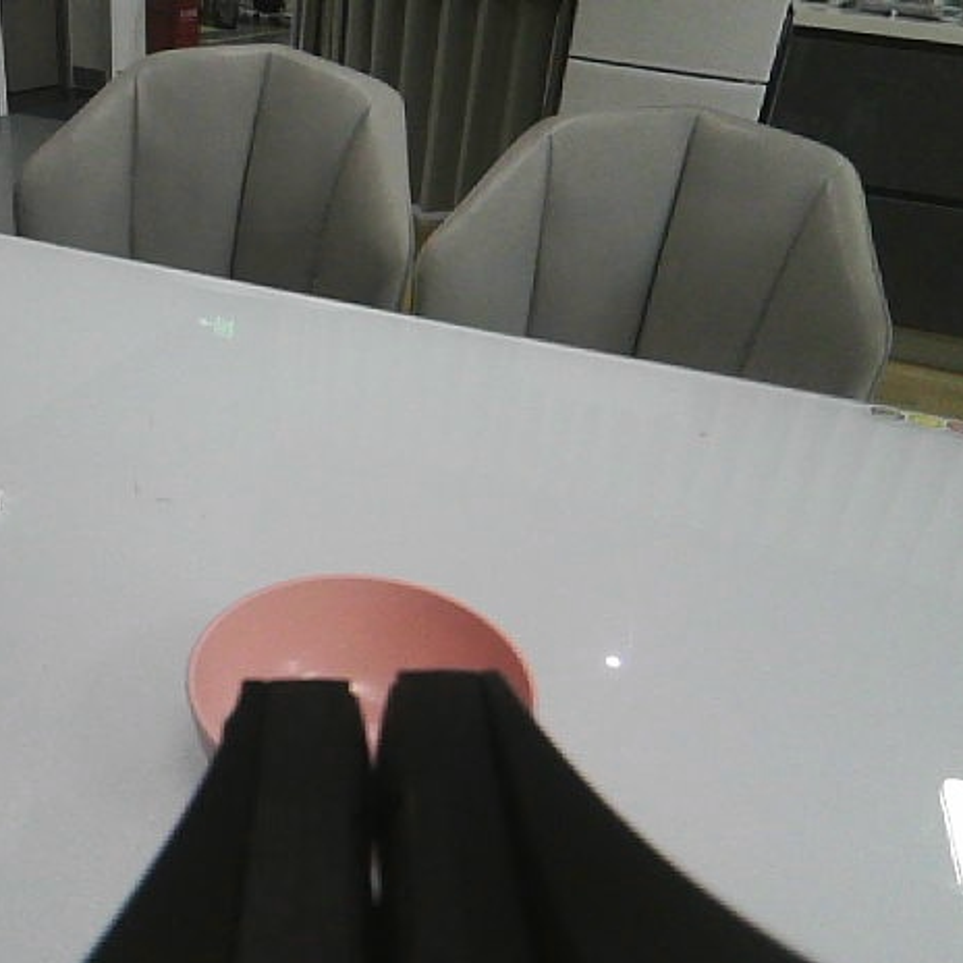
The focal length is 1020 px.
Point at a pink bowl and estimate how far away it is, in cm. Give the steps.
Pixel: (351, 627)
Endpoints: (189, 661), (524, 661)
Span in pixels = 524 − 189 = 335 px
True span ≈ 13.4 cm
Depth = focal length × true span ÷ span in pixels = 1020 × 13.4 ÷ 335 = 40.8 cm
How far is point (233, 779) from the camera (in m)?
0.09
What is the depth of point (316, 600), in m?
0.45
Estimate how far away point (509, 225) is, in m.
1.12
